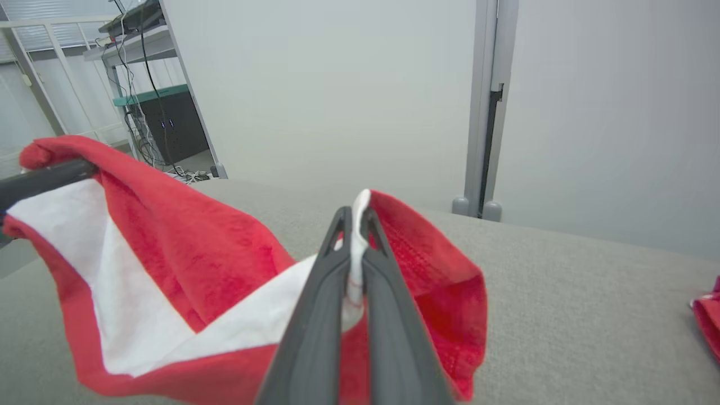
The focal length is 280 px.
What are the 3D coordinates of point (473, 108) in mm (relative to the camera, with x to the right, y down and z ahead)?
(240, -191, 580)

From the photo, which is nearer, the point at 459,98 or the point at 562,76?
the point at 562,76

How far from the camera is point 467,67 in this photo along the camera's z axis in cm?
54.9

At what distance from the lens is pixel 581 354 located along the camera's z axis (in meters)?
0.20

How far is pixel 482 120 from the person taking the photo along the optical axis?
0.58 metres

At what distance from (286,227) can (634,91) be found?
0.60 m

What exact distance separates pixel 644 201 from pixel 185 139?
230.1 centimetres

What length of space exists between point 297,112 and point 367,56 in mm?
286

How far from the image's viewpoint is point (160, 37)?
0.99 m

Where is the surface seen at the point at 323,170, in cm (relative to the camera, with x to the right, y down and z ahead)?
(-11.1, -9.1, 88.1)

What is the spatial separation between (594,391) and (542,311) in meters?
0.07

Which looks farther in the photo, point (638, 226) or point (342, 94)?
point (342, 94)

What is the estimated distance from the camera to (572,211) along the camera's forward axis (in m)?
0.57

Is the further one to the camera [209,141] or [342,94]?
[209,141]

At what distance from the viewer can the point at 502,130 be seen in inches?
22.52

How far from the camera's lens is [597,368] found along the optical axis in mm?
192

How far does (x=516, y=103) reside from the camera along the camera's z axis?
536mm
